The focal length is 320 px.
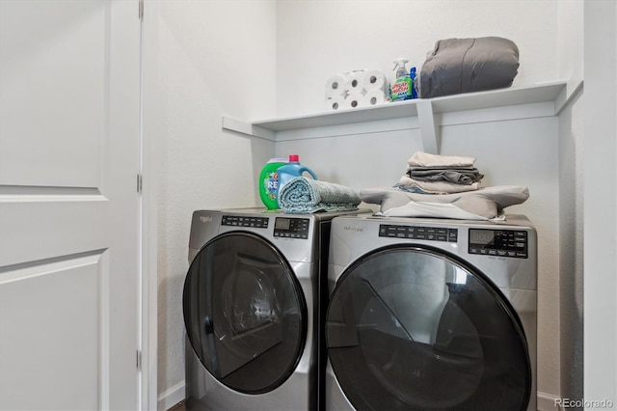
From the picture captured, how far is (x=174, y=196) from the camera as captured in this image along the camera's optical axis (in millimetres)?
1535

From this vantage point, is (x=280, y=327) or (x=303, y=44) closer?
(x=280, y=327)

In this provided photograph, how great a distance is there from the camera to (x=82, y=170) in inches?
45.9

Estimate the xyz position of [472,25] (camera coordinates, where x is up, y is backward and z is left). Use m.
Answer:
(0.94, -1.68, -0.86)

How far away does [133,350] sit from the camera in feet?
4.43

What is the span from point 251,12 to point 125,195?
1421mm

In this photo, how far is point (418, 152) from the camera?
1441mm

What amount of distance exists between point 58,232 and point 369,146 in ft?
5.06

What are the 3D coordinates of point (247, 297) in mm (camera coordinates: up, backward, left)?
(-364, -1269, 242)

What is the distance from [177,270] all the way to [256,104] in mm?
1138

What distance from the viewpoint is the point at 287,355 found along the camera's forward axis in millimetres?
1181

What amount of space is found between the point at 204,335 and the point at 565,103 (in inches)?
69.2

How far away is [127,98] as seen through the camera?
4.28 ft

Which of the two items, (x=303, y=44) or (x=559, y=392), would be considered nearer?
(x=559, y=392)

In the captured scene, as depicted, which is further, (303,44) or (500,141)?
(303,44)

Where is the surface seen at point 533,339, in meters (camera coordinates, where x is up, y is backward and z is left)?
(-0.36, -0.88, -0.61)

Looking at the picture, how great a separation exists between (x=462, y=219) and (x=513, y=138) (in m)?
0.78

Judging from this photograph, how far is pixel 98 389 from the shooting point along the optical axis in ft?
4.02

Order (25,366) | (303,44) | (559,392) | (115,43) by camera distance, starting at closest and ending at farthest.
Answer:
1. (25,366)
2. (115,43)
3. (559,392)
4. (303,44)

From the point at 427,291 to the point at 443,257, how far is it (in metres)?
0.12

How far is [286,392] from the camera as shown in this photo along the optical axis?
119 cm

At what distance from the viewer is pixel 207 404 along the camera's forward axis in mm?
1361

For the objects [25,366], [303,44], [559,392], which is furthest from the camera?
[303,44]
